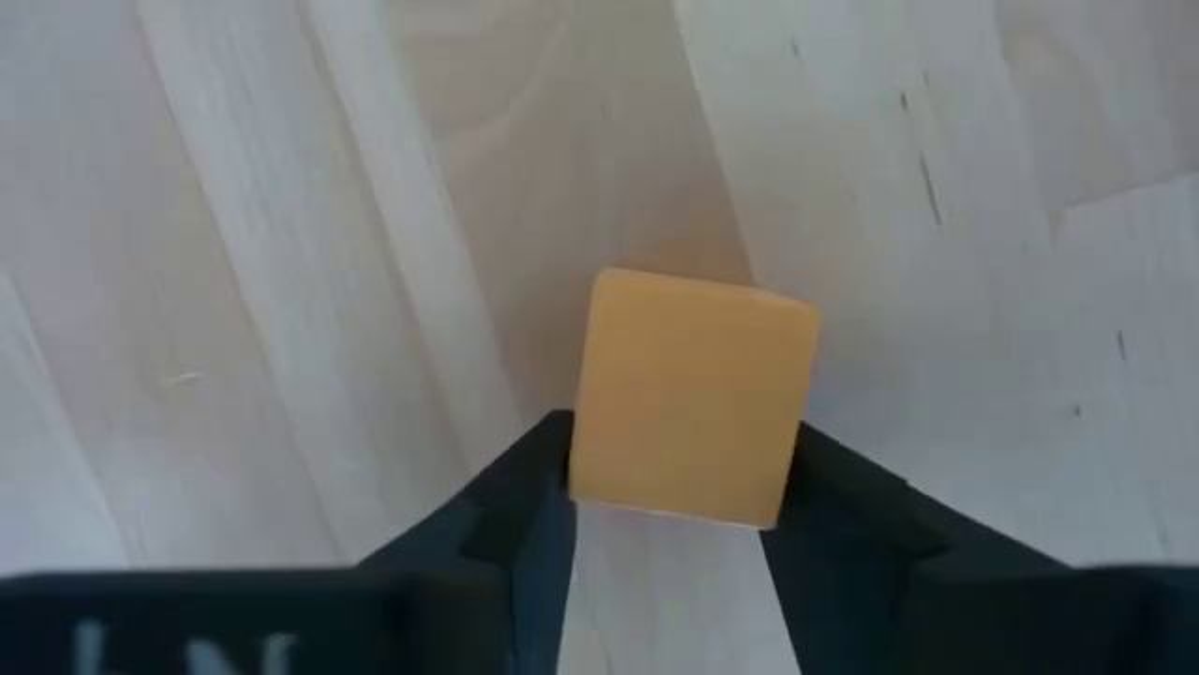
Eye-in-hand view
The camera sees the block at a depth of 77 millimeters.
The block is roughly 29 millimeters across.
